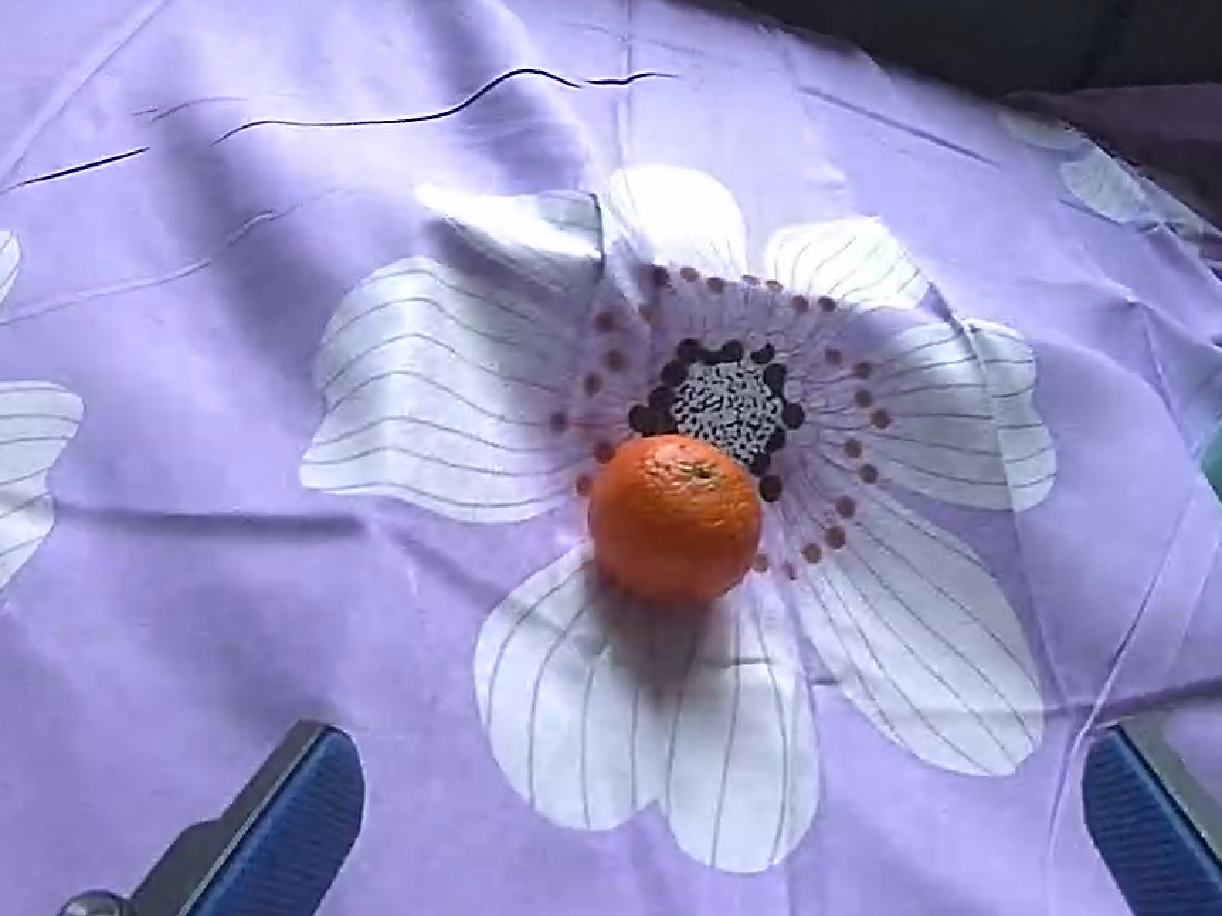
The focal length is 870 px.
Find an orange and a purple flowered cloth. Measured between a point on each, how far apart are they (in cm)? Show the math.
Orange: at (672, 506), depth ~ 19.9 cm
Purple flowered cloth: at (160, 372), depth ~ 19.1 cm
Gap across the image ~ 14.1 cm
Depth gap = 19.9 - 19.1 = 0.8 cm
Total distance = sqrt(gap across the image**2 + depth gap**2) = sqrt(14.1**2 + 0.8**2) = 14.1 cm
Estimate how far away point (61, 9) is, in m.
0.270
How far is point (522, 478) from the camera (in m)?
0.217
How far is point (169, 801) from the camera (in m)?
0.128
